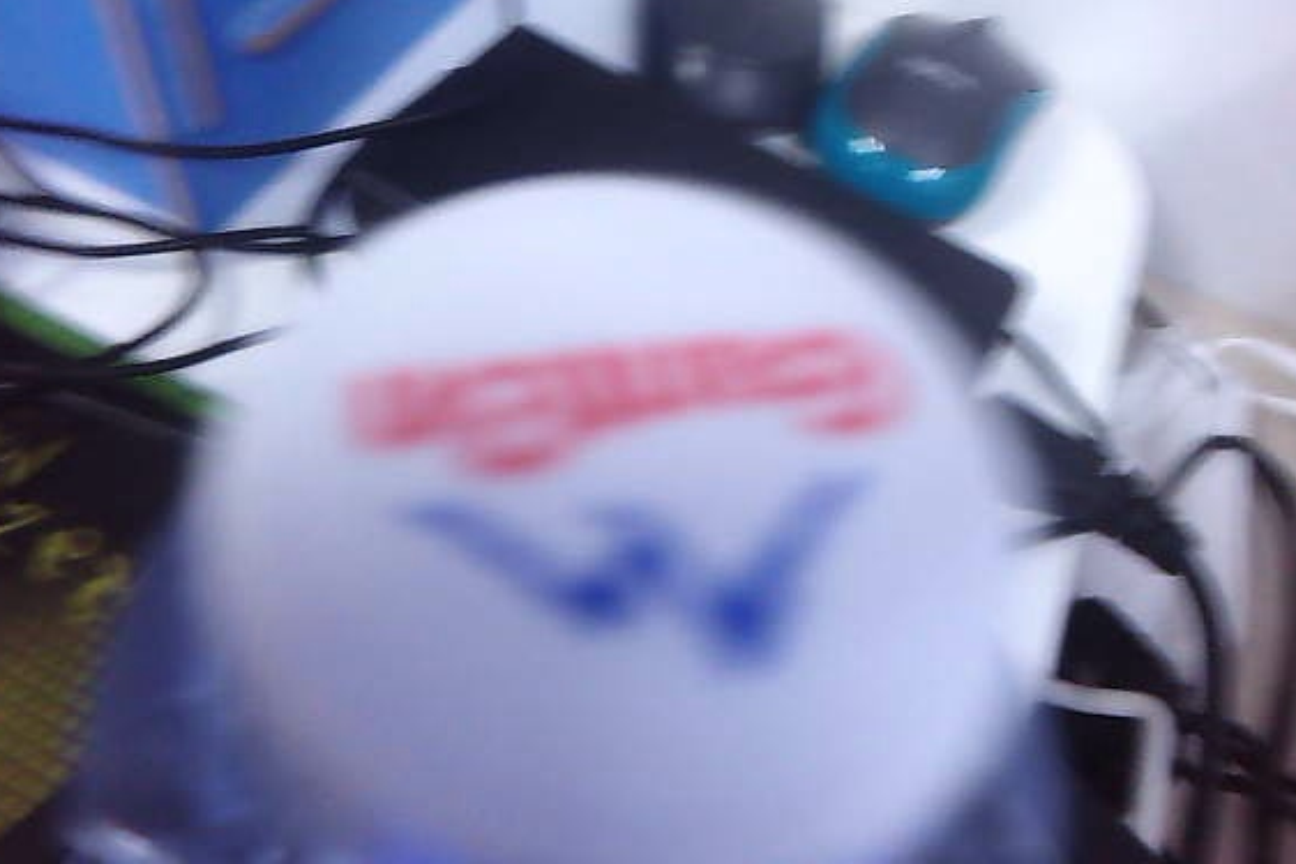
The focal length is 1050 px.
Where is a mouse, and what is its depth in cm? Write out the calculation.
Location: (916, 125)
Endpoints: (854, 59), (1003, 155)
Apparent size = √((1003 - 854)² + (155 - 59)²) = 177 px
Actual size ≈ 5.2 cm
Distance = focal length × actual size / apparent size = 1050 × 5.2 / 177 = 30.8 cm
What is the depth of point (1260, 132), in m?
0.346
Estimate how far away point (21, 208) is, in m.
0.261
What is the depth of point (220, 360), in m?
0.247
